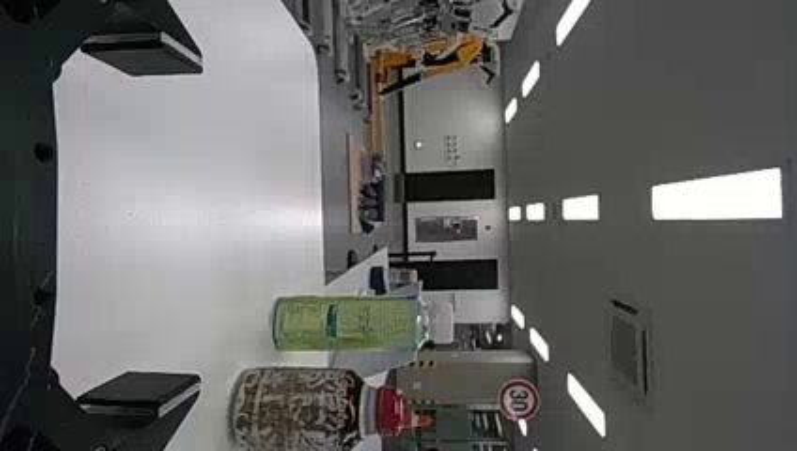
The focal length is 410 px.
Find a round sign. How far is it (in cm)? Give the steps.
Position in the image: (519, 399)
Edges: (518, 378), (518, 419)
Size in the image = 419 - 378 = 41 px
Actual size ≈ 45.9 cm
Depth = focal length * actual size / size in the image = 410 * 45.9 / 41 = 459.0 cm
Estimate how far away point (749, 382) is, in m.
2.408
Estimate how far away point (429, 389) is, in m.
8.155
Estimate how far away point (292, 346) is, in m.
0.412
